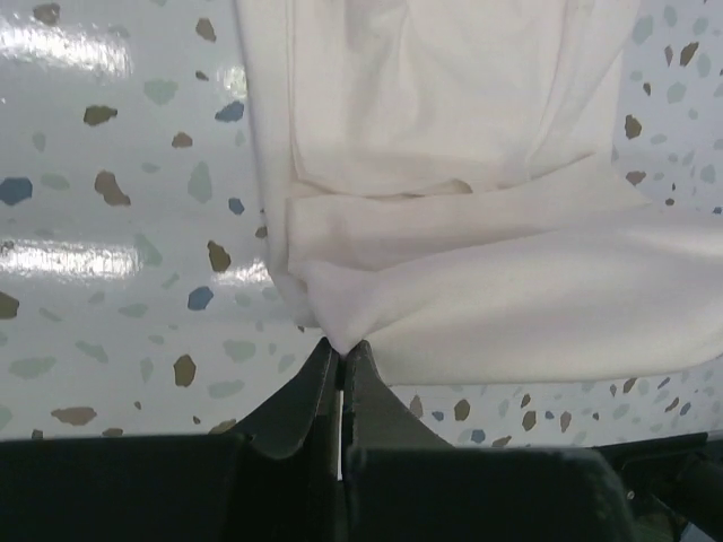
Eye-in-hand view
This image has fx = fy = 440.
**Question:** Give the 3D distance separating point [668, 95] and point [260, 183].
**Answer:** approx. 30.8 centimetres

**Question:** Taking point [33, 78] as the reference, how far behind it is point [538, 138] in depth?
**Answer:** approx. 9.9 centimetres

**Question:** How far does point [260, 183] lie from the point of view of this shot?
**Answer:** approx. 24.5 centimetres

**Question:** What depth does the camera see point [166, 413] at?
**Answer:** approx. 26.0 centimetres

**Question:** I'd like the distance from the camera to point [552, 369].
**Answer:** approx. 17.1 centimetres

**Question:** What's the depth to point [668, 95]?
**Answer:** approx. 32.7 centimetres

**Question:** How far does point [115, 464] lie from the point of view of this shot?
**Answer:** approx. 3.2 centimetres

